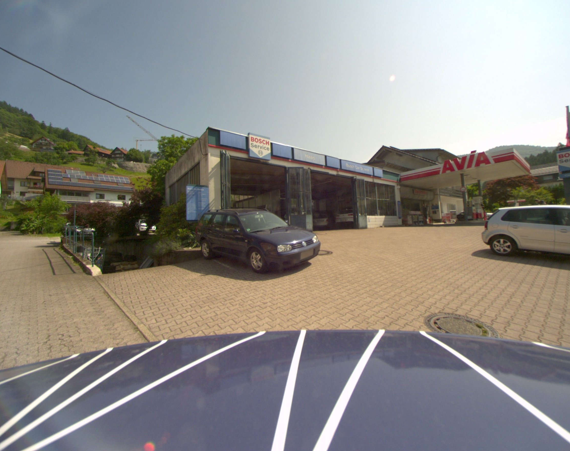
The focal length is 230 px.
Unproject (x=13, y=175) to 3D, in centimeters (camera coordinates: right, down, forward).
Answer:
(-7206, -1343, 6769)

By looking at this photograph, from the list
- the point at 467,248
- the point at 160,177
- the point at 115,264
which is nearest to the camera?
the point at 467,248

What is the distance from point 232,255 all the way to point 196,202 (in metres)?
4.94

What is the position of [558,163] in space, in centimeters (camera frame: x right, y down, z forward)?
(1532, -343, 1160)

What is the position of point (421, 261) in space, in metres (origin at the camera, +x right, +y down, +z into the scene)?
(3.98, 1.06, 6.48)

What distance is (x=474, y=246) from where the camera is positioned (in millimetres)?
8410

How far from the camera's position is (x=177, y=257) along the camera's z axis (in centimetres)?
883

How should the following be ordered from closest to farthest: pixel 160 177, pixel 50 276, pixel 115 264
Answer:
pixel 50 276, pixel 115 264, pixel 160 177

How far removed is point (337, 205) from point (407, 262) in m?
15.9

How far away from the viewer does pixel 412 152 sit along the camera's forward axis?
28084mm

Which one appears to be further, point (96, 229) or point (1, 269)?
point (96, 229)

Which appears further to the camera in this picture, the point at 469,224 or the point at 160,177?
the point at 160,177

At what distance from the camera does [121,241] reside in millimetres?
16871

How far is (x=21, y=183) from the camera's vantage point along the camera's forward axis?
69.0m

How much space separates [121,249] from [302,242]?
15944 mm

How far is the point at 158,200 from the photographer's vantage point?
16600mm

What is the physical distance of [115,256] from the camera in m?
15.6

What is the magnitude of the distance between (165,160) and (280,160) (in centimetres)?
3757

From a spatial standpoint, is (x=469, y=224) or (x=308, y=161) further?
(x=469, y=224)

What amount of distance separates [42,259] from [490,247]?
16.1m

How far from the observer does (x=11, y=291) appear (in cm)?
577

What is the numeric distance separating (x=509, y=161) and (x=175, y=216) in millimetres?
20370

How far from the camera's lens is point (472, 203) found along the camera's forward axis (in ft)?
57.5
